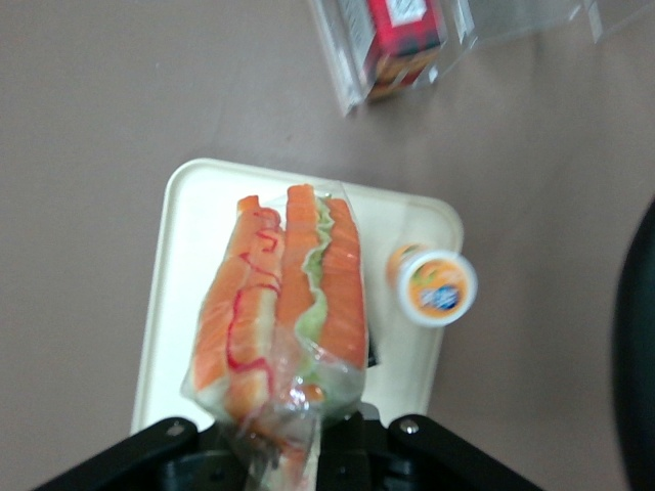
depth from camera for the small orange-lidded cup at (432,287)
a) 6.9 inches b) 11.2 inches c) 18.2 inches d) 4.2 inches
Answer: b)
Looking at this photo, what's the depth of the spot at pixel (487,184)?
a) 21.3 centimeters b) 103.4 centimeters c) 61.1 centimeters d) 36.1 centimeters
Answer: d)
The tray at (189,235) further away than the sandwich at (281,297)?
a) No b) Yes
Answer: b)
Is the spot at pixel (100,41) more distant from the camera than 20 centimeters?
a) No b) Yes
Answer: b)
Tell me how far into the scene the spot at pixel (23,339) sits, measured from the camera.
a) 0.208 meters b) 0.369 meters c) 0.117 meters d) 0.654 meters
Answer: b)
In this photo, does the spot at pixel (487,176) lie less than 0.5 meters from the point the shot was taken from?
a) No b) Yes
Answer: b)
